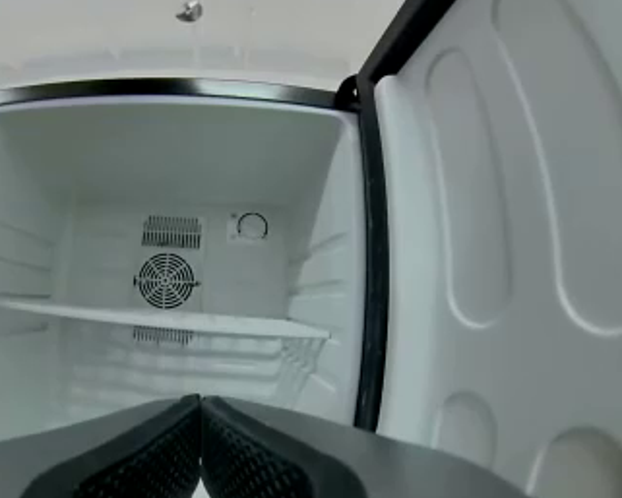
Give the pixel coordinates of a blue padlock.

no blue padlock visible

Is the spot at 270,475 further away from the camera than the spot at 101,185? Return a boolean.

false

